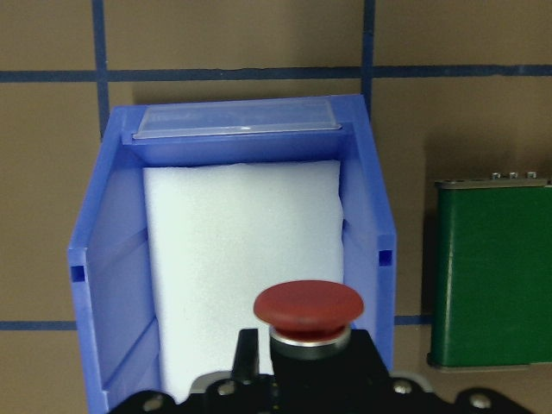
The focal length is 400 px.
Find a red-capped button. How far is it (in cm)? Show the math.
Position in the image: (305, 310)
Edges: (254, 310), (362, 310)
Apparent size = 362 - 254 = 108 px
True size ≈ 3.9 cm
Depth = focal length · true size / apparent size = 400 · 3.9 / 108 = 14.4 cm
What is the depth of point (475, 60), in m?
0.364
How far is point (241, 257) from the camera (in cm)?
35.7
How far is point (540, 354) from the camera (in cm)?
33.6
